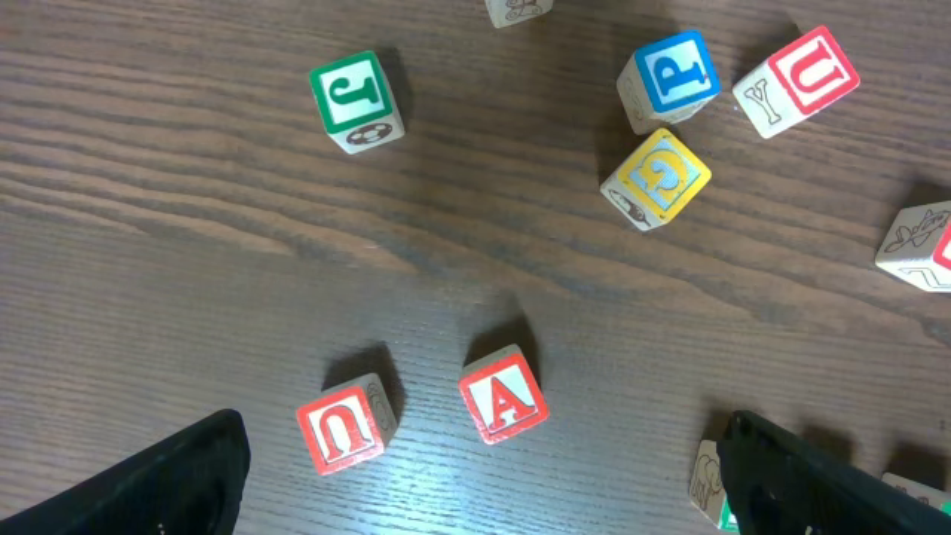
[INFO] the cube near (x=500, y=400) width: 3.0 centimeters
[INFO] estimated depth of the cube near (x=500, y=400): 19.8 centimeters
